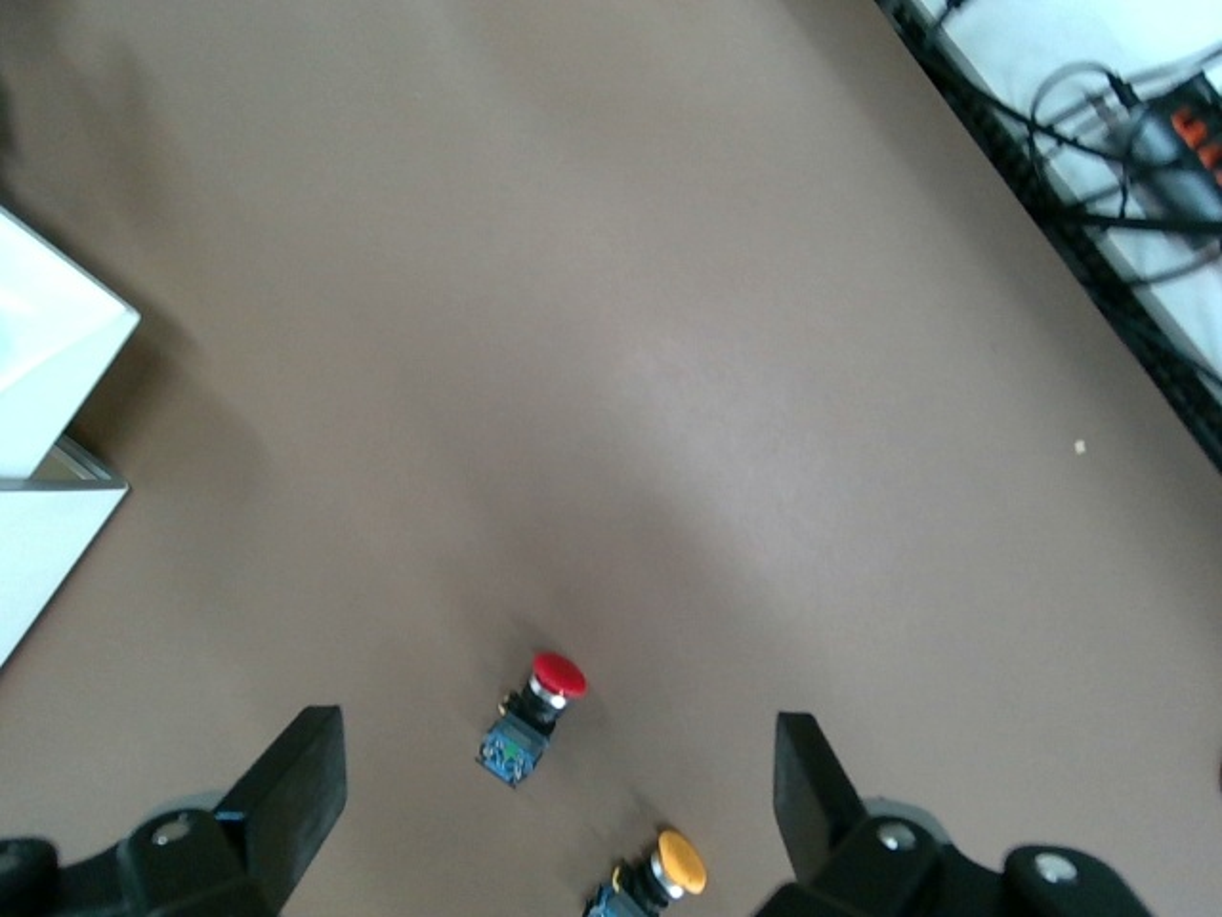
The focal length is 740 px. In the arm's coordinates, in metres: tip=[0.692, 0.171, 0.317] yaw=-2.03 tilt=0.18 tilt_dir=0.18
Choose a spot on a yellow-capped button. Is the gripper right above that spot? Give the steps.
Yellow-capped button: at (680, 860)
Where the gripper would land: (649, 567)
Offset right in the image ≈ 0.019 m
Offset up in the image ≈ -0.179 m
Image right, in the arm's axes = (cos(yaw), sin(yaw)) = (cos(-2.03), sin(-2.03)) = (-0.443, -0.896)
Image up, in the arm's axes = (-sin(yaw), cos(yaw)) = (0.896, -0.443)
Move = offset right × image right + offset up × image up = 0.019 × (-0.443, -0.896) + (-0.179) × (0.896, -0.443) = (-0.169, 0.062) m
Target = tip + move = (0.692, 0.171) + (-0.169, 0.062) = (0.523, 0.233) m
Distance to move = √((-0.169)² + 0.062²) = 0.180 m
Lined up (within 0.02 m)? 0.180 ≥ 0.02, so no
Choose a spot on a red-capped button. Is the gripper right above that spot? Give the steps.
Red-capped button: at (558, 673)
Where the gripper would land: (649, 567)
Offset right in the image ≈ -0.057 m
Offset up in the image ≈ -0.065 m
Image right, in the arm's axes = (cos(yaw), sin(yaw)) = (cos(-2.03), sin(-2.03)) = (-0.443, -0.896)
Image up, in the arm's axes = (-sin(yaw), cos(yaw)) = (0.896, -0.443)
Move = offset right × image right + offset up × image up = -0.057 × (-0.443, -0.896) + (-0.065) × (0.896, -0.443) = (-0.033, 0.080) m
Target = tip + move = (0.692, 0.171) + (-0.033, 0.080) = (0.659, 0.251) m
Distance to move = √((-0.033)² + 0.080²) = 0.087 m
Lined up (within 0.02 m)? 0.087 ≥ 0.02, so no
